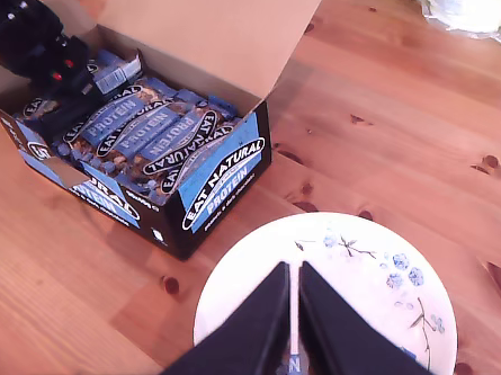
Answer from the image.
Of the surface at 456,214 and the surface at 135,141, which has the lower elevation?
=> surface at 456,214
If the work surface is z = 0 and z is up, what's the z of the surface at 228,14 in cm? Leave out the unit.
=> 12.2
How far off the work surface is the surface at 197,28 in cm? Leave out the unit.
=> 10.9
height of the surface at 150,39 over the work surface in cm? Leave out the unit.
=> 9.4
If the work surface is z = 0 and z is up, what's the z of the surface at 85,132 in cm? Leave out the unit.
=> 6.1
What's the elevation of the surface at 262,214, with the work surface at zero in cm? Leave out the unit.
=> 0.0
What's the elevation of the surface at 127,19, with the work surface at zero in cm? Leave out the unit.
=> 9.9
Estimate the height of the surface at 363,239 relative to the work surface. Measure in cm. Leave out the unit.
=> 2.4
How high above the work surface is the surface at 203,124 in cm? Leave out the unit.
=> 6.1
